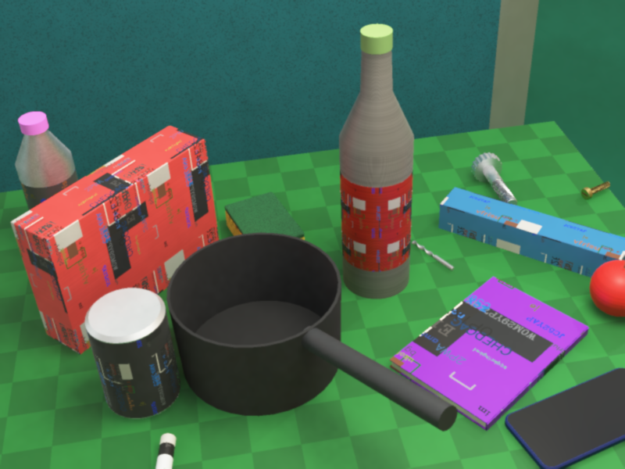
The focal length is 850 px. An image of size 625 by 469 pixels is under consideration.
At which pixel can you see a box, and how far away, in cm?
(117,230), 87.6 cm

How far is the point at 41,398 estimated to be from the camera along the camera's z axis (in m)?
0.848

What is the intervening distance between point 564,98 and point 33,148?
2167mm

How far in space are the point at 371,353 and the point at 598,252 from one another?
0.279m

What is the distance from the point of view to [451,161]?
1.161 meters

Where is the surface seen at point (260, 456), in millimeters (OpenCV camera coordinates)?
(-48, 204, 779)

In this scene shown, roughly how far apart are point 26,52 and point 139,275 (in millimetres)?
574

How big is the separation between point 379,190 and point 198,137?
221mm

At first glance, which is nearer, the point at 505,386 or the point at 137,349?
the point at 137,349

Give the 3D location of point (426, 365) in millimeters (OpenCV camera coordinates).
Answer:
(113, 131, 846)

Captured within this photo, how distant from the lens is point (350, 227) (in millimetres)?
899

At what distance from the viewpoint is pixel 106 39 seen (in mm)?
1332

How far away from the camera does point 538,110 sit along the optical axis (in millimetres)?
2704

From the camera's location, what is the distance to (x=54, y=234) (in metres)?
0.809

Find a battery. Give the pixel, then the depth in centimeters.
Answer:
[166, 452], 77.0 centimeters

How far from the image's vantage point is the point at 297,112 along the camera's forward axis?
4.811 feet

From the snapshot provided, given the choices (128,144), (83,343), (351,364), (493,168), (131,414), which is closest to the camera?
(351,364)

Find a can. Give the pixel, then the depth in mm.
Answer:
(133, 352), 764 mm

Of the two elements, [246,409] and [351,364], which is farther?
[246,409]

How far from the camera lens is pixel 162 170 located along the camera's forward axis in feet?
2.949
